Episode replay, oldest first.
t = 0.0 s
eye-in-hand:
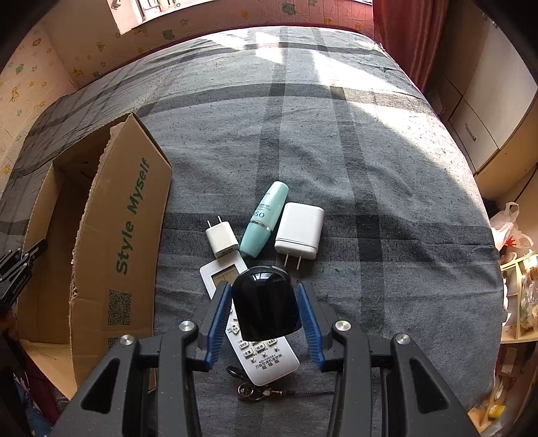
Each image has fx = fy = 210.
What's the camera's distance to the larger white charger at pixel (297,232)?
199 mm
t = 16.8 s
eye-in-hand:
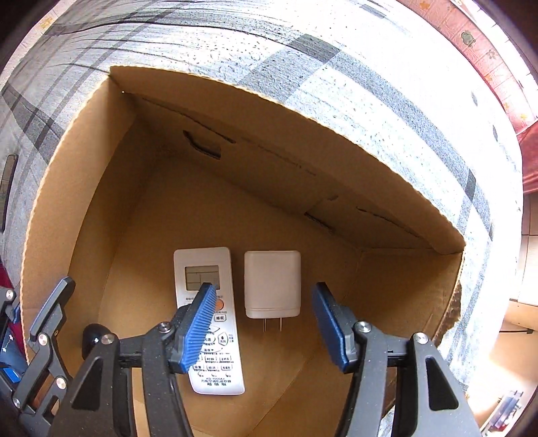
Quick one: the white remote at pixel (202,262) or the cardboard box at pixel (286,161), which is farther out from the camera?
The white remote
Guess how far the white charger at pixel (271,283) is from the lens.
145 mm
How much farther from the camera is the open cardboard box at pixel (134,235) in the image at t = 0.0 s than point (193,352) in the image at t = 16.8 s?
105 mm
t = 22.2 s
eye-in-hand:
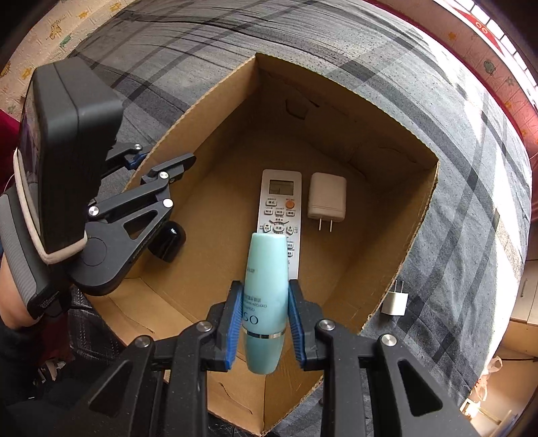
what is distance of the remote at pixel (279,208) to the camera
227 mm
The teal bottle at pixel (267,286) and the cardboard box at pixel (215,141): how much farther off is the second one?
115 mm
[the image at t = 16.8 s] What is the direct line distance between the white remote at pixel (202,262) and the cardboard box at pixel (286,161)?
101 mm
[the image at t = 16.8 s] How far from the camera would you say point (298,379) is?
162 mm
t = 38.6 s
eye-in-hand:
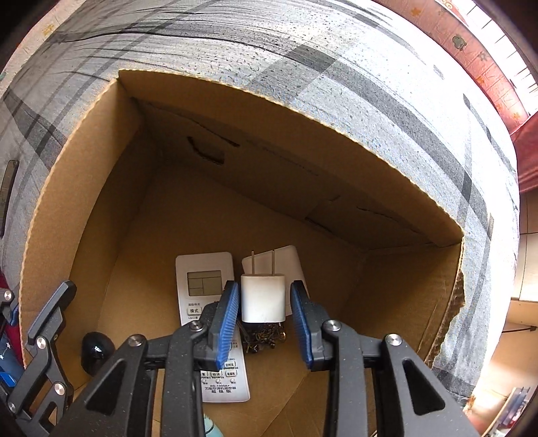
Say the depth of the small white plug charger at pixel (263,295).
117 mm
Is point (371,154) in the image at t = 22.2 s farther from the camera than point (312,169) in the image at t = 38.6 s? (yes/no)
Yes
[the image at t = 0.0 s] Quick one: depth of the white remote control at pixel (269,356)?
159 mm
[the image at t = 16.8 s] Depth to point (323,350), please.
156 mm
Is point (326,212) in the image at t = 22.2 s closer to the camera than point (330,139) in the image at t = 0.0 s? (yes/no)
Yes
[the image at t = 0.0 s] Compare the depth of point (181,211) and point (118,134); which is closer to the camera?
Point (118,134)
